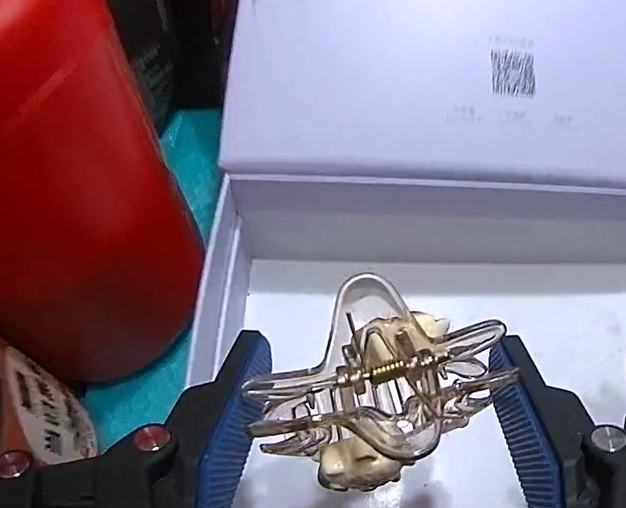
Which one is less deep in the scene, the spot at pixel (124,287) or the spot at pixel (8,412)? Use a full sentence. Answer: Between the spot at pixel (124,287) and the spot at pixel (8,412), the one closer to the camera is the spot at pixel (8,412).
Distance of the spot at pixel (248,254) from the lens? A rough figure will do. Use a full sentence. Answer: The spot at pixel (248,254) is at a depth of 21 cm.
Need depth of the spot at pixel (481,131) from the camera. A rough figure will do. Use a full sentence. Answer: In camera coordinates, the spot at pixel (481,131) has a depth of 17 cm.
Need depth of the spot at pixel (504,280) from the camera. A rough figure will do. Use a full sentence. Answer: The distance between the camera and the spot at pixel (504,280) comes out to 21 cm.
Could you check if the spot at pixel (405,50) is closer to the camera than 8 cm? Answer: nope
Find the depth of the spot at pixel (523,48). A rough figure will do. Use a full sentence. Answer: From the look of it, the spot at pixel (523,48) is 17 cm from the camera.
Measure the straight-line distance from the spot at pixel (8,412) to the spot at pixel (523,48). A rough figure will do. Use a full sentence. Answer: A straight line from the spot at pixel (8,412) to the spot at pixel (523,48) would be 22 cm long.
